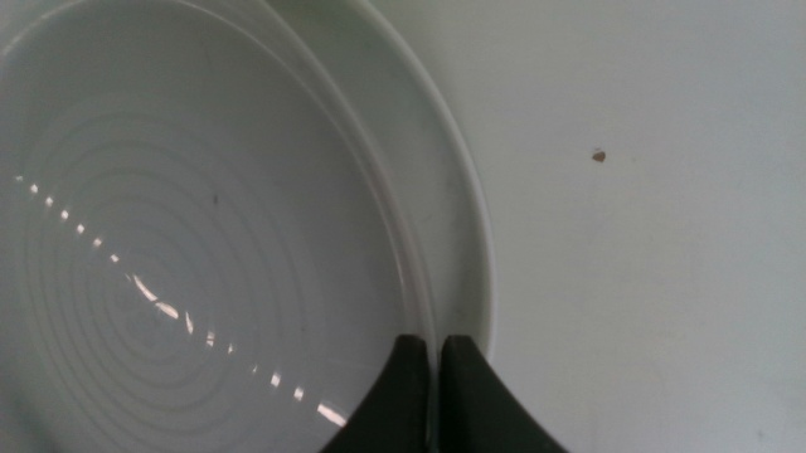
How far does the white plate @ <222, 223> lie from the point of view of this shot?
0.159 m
